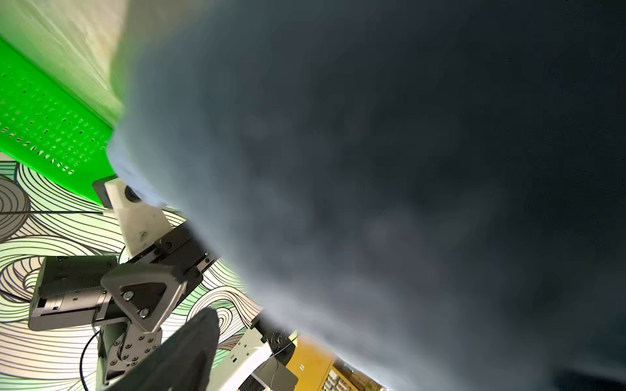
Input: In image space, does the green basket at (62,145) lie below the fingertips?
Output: No.
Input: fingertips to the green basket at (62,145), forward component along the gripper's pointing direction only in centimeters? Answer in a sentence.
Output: The gripper's remaining advance to be level with the green basket at (62,145) is 24.1 cm.
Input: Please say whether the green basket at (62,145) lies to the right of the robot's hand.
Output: no
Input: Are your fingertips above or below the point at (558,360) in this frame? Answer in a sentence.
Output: The fingertips appear above the point at (558,360) in the frame.
